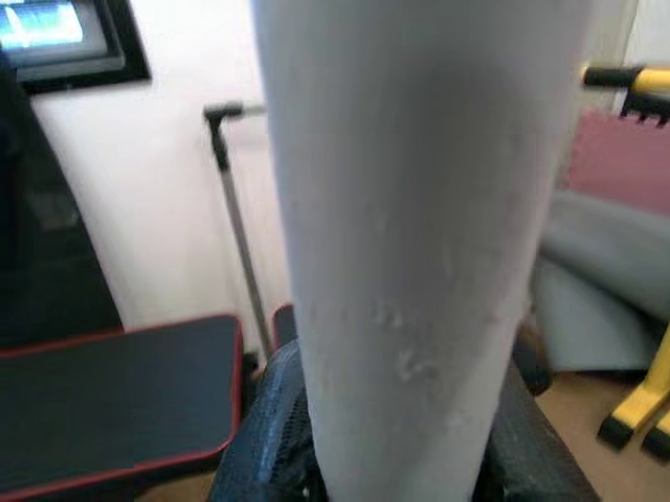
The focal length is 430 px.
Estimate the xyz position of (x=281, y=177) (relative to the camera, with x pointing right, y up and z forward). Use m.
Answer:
(-0.007, 0.009, 0.054)

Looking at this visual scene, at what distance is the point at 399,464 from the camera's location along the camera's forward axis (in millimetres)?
63

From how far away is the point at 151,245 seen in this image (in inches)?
35.08

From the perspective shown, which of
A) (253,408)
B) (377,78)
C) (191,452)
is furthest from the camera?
(191,452)

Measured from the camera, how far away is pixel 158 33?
737mm

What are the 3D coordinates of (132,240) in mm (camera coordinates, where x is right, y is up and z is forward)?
(-416, 12, 871)

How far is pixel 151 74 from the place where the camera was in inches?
29.84

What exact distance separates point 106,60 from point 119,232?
32.0 centimetres

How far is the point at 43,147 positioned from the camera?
0.715 metres

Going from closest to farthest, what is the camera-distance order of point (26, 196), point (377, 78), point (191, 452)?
point (377, 78) < point (191, 452) < point (26, 196)

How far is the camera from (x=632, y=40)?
1.158 m

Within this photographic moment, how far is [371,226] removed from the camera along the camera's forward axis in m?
0.048

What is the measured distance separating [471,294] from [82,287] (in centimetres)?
92.6

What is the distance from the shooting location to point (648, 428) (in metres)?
0.880

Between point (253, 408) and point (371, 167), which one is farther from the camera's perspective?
point (253, 408)

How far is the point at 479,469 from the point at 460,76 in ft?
0.197

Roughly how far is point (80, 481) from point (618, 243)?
1.055 m

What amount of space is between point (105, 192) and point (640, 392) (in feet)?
3.764

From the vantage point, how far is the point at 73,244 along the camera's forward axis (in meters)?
0.785

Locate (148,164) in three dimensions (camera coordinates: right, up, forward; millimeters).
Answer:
(-361, 156, 819)

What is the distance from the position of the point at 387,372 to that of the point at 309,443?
0.021 metres

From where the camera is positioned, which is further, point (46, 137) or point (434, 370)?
point (46, 137)
